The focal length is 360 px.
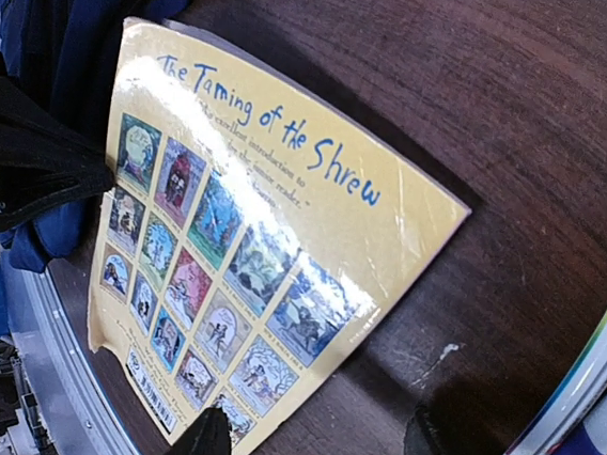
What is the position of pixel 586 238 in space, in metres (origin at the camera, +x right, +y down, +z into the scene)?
(0.066, 0.002, 0.067)

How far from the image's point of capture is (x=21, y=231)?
0.735 ft

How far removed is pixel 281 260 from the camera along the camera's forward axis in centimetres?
11.3

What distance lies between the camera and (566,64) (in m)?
0.065

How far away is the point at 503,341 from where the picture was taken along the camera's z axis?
80 millimetres

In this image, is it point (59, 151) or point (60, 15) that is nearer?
point (59, 151)

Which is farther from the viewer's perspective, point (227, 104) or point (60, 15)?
point (60, 15)

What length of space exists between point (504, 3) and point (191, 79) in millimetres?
102

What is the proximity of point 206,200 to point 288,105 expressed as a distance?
0.047 m

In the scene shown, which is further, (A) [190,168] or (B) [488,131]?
(A) [190,168]

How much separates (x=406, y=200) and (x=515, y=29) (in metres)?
0.054

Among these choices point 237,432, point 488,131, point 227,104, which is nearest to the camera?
point 488,131

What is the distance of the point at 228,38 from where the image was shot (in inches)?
5.17

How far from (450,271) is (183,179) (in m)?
0.097

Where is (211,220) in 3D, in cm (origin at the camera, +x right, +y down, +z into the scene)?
(-3.3, -0.3, 12.7)

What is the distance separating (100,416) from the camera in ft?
0.886

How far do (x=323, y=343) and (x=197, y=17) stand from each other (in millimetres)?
148

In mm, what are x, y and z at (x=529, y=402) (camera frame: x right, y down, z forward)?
(60, 46, 75)

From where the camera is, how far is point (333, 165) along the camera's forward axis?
0.098 metres

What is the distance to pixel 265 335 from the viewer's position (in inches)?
4.78

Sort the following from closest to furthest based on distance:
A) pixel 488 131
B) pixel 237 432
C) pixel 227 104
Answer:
pixel 488 131 < pixel 227 104 < pixel 237 432

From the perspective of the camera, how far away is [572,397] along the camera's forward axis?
6.2cm

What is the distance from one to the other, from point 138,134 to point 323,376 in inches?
4.60
